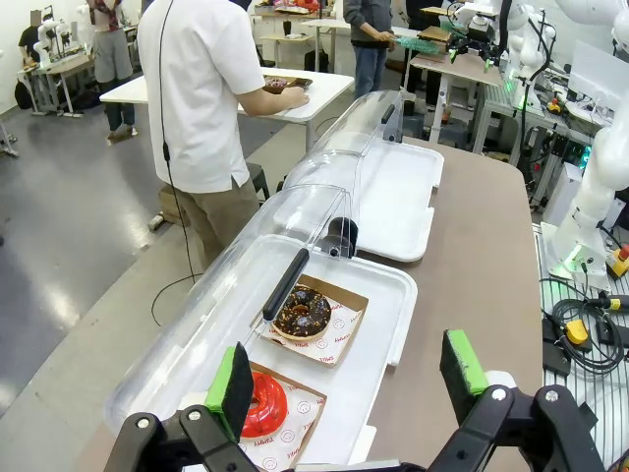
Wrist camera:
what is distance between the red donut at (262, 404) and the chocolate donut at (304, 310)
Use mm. They're about 162 millimeters apart.
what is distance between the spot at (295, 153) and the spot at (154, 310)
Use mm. They're about 1543 millimeters apart.
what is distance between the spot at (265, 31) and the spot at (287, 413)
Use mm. They're about 4016 millimeters apart.
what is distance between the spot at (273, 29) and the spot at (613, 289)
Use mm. They're about 3884 millimeters apart.
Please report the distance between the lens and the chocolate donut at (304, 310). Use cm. The camera is 52.8 centimeters from the chocolate donut at (304, 310).
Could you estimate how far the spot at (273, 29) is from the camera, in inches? Roughly 136.0 inches from the viewpoint.
